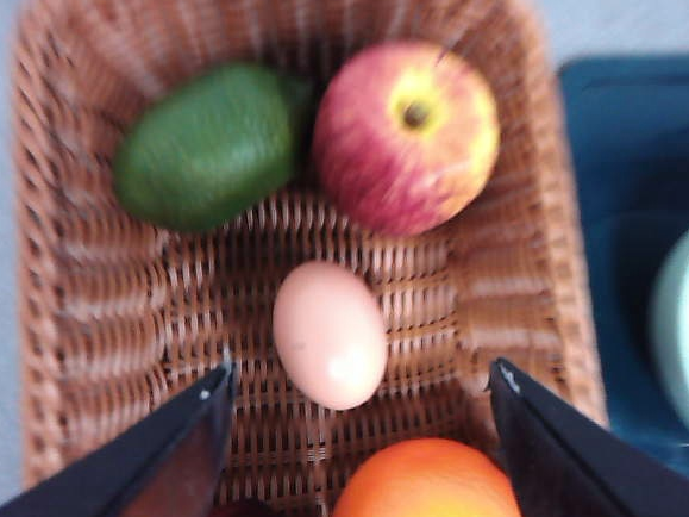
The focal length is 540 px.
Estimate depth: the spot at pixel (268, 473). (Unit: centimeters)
23.8 cm
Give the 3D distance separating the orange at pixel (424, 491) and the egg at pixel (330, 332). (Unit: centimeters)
6.4 cm
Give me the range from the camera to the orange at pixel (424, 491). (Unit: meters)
0.191 m
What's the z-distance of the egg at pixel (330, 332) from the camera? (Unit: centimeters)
20.5 cm
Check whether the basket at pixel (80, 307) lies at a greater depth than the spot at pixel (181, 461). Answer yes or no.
yes
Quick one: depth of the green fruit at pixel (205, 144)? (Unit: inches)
7.6 in
